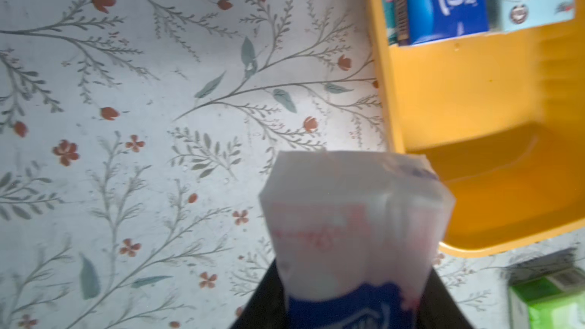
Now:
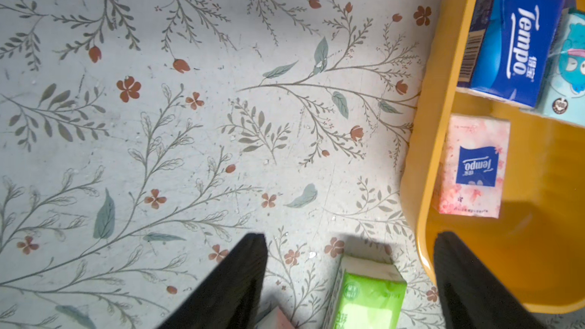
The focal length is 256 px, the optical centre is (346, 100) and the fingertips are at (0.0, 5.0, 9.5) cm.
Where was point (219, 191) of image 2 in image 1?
[189, 223]
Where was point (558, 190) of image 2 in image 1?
[558, 95]
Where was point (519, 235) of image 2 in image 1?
[532, 156]
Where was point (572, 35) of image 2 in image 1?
out of view
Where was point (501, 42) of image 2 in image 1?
out of view
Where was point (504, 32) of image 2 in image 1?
out of view
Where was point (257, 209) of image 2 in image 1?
[232, 229]
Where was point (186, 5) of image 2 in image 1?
[93, 51]
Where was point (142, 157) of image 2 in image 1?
[103, 213]
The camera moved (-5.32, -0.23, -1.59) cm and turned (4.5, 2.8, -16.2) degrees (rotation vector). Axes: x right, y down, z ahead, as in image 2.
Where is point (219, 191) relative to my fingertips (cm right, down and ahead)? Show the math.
In image 1: (189, 223)
Lens distortion: small
Without the rotation = (189, 223) rotated by (-4.5, -2.8, 16.2) degrees = (132, 198)
Disparity in x = 132 − 219 = -87 px
Pixels from centre = 132 − 346 = -214 px
Depth = (focal length × move right − pixels from centre × move ahead) / disparity = (256 × (-5.32) − (-214) × (-1.59)) / (-87) = (-1361.92 − 340.26) / (-87) = -1702.18 / (-87) = 19.6 cm
Right of the camera ≈ -9.7 cm
Down from the camera ≈ 6.5 cm
Offset = (right, down, depth) − fingertips = (-9.7, 6.5, 19.6) − (0.0, 5.0, 9.5) = (-9.7, 1.5, 10.1) cm
Would the fingertips close on that exact spot? no
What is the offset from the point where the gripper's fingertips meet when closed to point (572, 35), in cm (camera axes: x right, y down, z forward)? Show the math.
In image 1: out of view, so can't triangulate
Depth by eye ≈ 17.6 cm
Right of the camera ≈ 15.6 cm
Down from the camera ≈ -4.2 cm
Offset = (right, down, depth) − fingertips = (15.6, -4.2, 17.6) − (0.0, 5.0, 9.5) = (15.6, -9.2, 8.1) cm
Would the fingertips close on that exact spot? no
